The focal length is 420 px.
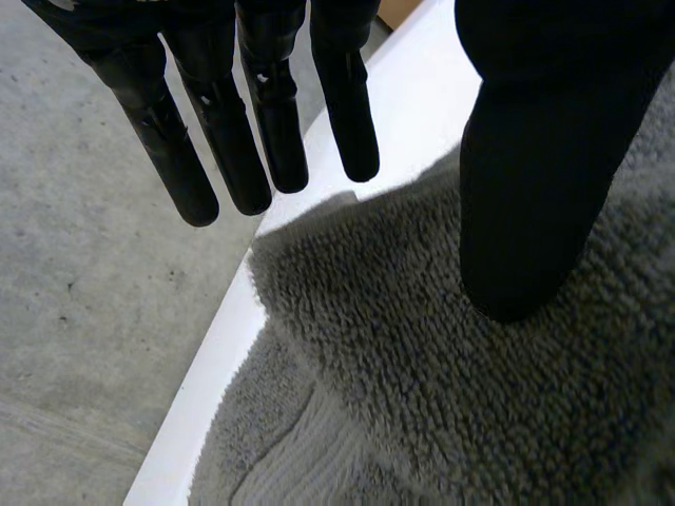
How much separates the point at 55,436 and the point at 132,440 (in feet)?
0.242

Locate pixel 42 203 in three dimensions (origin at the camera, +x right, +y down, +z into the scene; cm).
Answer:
(-35.5, -6.3, 49.3)

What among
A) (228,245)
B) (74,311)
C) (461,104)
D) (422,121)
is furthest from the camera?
(228,245)

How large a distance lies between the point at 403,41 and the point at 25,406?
61.9cm

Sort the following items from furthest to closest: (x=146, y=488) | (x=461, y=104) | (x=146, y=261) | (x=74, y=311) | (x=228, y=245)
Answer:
1. (x=228, y=245)
2. (x=146, y=261)
3. (x=74, y=311)
4. (x=146, y=488)
5. (x=461, y=104)

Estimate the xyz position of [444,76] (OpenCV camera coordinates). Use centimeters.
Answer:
(8.6, -14.7, 33.6)

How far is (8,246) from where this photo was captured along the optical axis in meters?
0.457

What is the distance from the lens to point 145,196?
57.4 cm

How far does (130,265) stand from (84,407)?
17.4 centimetres

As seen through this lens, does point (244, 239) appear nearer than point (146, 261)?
No

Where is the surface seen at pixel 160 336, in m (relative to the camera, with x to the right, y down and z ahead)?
(-0.223, 0.101, 0.517)

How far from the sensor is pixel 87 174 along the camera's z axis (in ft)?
1.762

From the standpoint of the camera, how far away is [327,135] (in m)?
0.636

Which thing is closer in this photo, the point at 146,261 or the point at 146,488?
the point at 146,488

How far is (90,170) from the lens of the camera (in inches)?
21.32

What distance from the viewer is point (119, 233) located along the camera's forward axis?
0.535 meters

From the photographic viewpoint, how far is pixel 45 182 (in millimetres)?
503

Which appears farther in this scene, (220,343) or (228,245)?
(228,245)

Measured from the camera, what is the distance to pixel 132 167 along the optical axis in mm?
578

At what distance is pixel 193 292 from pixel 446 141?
0.420 m

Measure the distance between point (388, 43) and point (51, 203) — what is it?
52.8cm

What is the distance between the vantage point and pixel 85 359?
1.511 ft

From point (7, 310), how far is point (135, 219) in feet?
0.583
